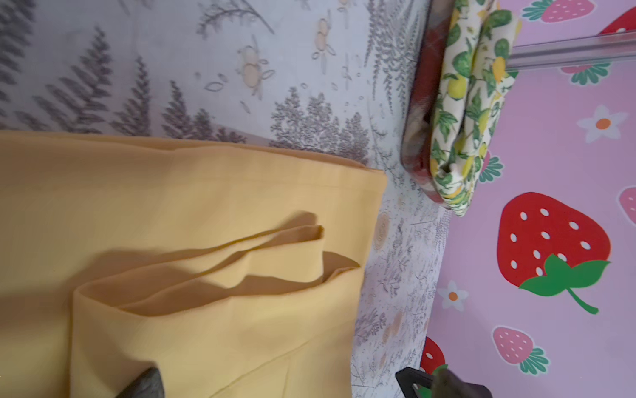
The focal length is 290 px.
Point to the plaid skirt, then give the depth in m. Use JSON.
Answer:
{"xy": [422, 98], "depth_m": 0.303}

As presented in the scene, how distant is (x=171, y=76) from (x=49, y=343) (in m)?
0.09

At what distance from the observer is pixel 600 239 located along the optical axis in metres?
0.54

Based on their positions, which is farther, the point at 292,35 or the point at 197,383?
the point at 292,35

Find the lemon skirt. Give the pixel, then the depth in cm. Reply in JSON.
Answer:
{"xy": [468, 98], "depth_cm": 28.6}

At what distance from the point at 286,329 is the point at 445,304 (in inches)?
24.11

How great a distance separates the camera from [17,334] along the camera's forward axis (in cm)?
7.1

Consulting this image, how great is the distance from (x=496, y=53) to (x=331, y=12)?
0.608 ft

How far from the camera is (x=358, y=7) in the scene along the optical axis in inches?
8.15

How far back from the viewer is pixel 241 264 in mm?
134

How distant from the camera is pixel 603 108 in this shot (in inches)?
22.33

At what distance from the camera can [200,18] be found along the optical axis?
0.12 m

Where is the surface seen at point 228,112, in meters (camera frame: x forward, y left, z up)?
(0.131, 0.041, 0.036)

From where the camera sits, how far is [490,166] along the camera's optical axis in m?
0.65

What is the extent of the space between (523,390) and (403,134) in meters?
0.58

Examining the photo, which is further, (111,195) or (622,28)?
(622,28)

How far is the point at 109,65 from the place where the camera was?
91mm

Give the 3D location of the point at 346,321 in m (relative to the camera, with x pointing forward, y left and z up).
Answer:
(0.215, -0.021, -0.089)

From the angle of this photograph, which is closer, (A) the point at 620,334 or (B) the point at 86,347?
(B) the point at 86,347
